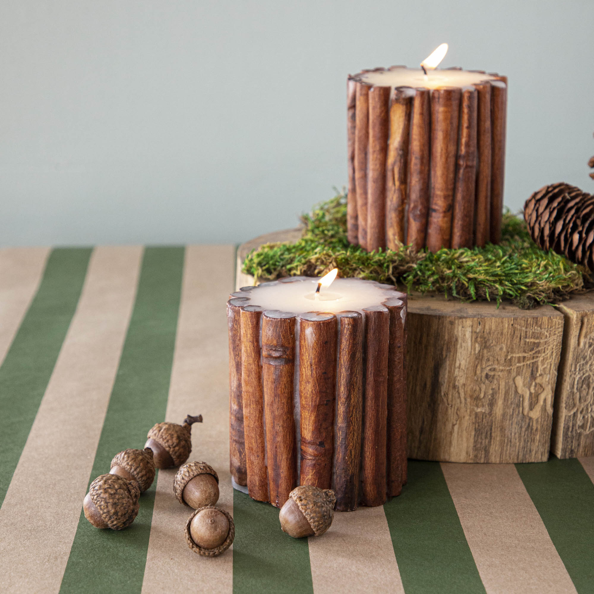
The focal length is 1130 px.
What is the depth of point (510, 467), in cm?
50.8
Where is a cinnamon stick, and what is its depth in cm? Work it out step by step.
Location: (279, 401)
Edges: (276, 312), (281, 506)
Size in the image = √((281 − 276)² + (506 − 312)²) = 194 px
Real size ≈ 7.8 cm
Distance from the camera = focal length × real size ÷ size in the image = 1130 × 7.8 ÷ 194 = 45.4 cm
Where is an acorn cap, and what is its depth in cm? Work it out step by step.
Location: (115, 499)
Edges: (101, 474), (129, 525)
Size in the image = √((129 − 101)² + (525 − 474)²) = 58 px
Real size ≈ 2.3 cm
Distance from the camera = focal length × real size ÷ size in the image = 1130 × 2.3 ÷ 58 = 44.8 cm
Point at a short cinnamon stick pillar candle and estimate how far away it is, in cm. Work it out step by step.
Location: (317, 389)
Edges: (312, 278), (339, 510)
Size in the image = √((339 − 312)² + (510 − 278)²) = 234 px
Real size ≈ 9.5 cm
Distance from the camera = focal length × real size ÷ size in the image = 1130 × 9.5 ÷ 234 = 45.9 cm
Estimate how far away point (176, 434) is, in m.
0.499
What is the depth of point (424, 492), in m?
0.487
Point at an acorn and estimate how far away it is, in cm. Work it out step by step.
Location: (171, 442)
Edges: (154, 464), (198, 414)
Size in the image = √((198 − 154)² + (464 − 414)²) = 67 px
Real size ≈ 2.9 cm
Distance from the camera = focal length × real size ÷ size in the image = 1130 × 2.9 ÷ 67 = 48.9 cm
